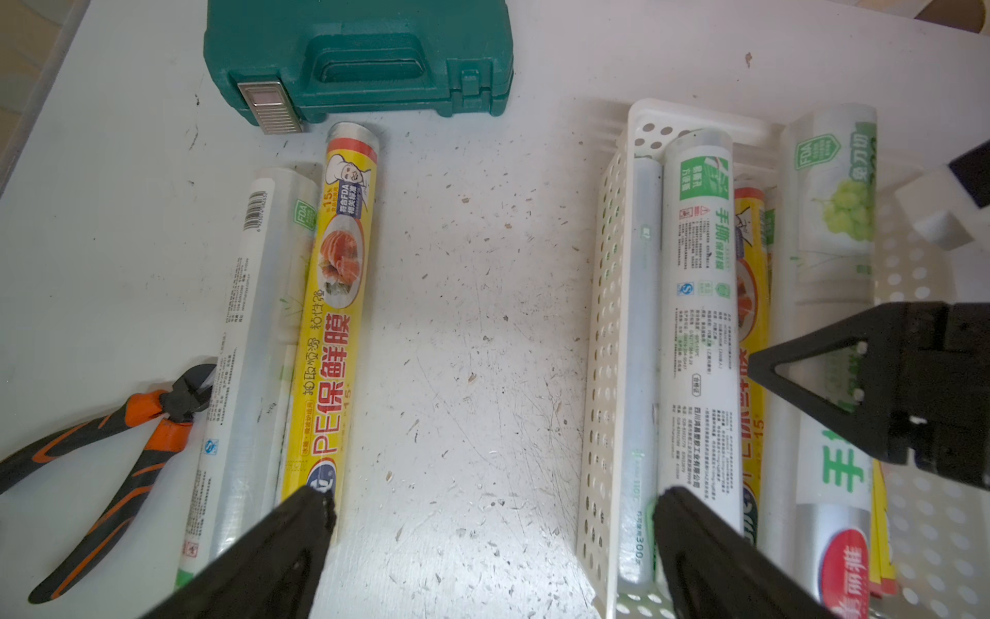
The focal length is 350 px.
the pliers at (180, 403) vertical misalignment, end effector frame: Down 81mm.
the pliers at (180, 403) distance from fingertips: 274mm.
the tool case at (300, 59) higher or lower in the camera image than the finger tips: Higher.
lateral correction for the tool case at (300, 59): Left.
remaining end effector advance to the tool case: 263mm.
